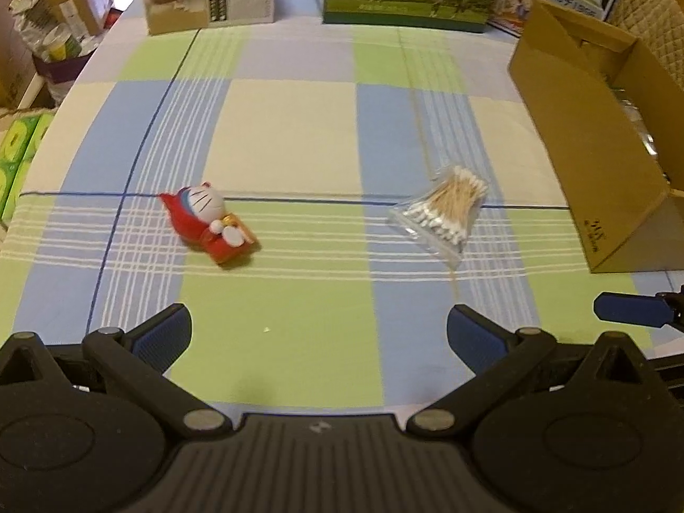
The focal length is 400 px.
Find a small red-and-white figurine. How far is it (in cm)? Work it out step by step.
Pixel: (200, 218)
Edge pixels: (179, 191), (235, 257)
Size in pixels = √((235 − 179)² + (257 − 191)²) = 87 px
Real size ≈ 6.6 cm
Depth = focal length × real size ÷ size in pixels = 400 × 6.6 ÷ 87 = 30.3 cm
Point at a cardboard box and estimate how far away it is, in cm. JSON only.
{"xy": [636, 220], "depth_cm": 26.1}
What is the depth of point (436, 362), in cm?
27.0
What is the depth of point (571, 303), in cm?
30.5
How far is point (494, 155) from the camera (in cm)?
40.5
